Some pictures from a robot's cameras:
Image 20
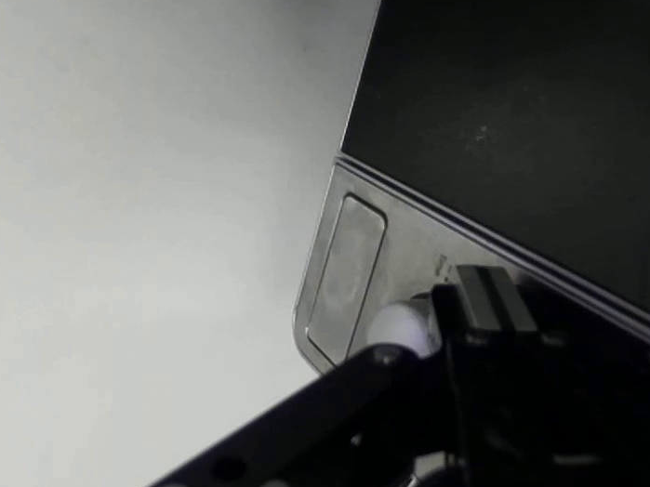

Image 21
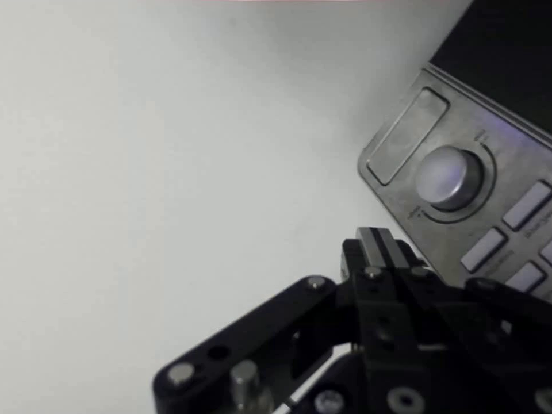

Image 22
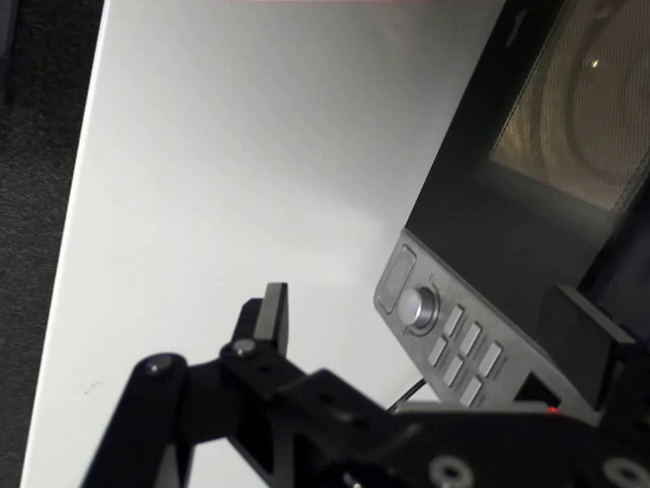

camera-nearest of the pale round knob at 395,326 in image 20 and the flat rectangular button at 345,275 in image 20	pale round knob
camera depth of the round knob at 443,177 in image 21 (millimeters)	191
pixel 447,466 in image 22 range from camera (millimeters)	72
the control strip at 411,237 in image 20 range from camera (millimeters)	202
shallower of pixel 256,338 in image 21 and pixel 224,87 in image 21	pixel 256,338 in image 21
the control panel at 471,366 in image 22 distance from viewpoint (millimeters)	306
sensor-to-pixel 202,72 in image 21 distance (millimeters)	218
